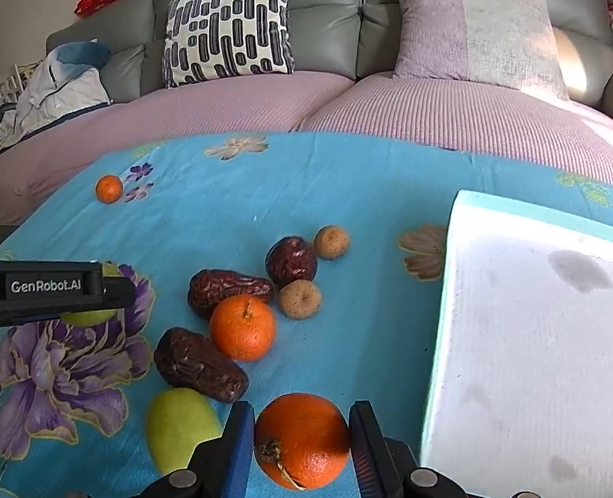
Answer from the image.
Q1. how far away is pixel [11, 380] from the camera in this shot
Give it in centimetres. Round it.
A1. 20 centimetres.

Q2. What's the z-distance of pixel [48, 204] from the camera? Give it in centimetres. Round it.
A2. 43 centimetres.

Q3. From the camera, how far is pixel [298, 59]? Give it in centimetres. Round it.
A3. 93 centimetres.

Q4. Camera distance of pixel [183, 407]? Give it in centimetres. Round it.
A4. 15 centimetres.

Q5. What's the z-distance of pixel [221, 493] from the camera? Give it in centimetres. Round it.
A5. 6 centimetres.

Q6. what is distance of pixel [571, 263] to the camera
Give it in centimetres. Round it.
A6. 23 centimetres.

Q7. Give the depth of pixel [24, 387] relative to the camera. Give it in centimetres. Round it.
A7. 19 centimetres.

